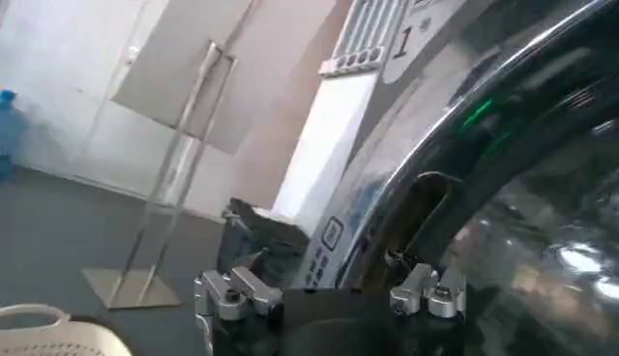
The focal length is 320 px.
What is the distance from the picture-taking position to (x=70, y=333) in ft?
1.95

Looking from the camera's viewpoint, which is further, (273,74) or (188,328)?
(273,74)

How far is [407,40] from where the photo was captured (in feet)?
1.02

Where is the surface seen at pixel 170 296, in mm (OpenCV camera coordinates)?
(-562, 441, 1253)

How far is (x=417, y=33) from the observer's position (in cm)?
30.1

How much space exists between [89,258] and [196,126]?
726 millimetres

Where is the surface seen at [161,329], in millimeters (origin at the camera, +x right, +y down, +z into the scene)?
(-492, 467, 1025)

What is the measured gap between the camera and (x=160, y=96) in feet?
4.16

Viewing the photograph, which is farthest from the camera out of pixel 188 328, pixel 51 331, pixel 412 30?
pixel 188 328

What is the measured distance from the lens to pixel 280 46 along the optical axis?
5.155 ft

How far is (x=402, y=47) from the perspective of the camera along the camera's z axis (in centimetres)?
31.3

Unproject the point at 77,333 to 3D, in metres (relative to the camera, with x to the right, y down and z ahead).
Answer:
(-0.447, 0.282, 0.601)

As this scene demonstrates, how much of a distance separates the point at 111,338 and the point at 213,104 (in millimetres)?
1036

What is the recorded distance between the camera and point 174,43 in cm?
125.5

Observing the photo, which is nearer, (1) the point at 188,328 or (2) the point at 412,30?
(2) the point at 412,30

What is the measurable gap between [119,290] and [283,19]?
53.88 inches

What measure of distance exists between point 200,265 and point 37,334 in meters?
1.15

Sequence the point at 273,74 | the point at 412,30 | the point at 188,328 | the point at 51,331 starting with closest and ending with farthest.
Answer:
the point at 412,30, the point at 51,331, the point at 188,328, the point at 273,74

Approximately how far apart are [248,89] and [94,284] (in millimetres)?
1017

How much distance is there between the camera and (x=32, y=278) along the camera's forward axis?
1.06 meters

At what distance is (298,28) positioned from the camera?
63.37 inches

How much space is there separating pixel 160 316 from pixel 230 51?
43.35 inches

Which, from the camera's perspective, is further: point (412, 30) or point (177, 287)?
point (177, 287)
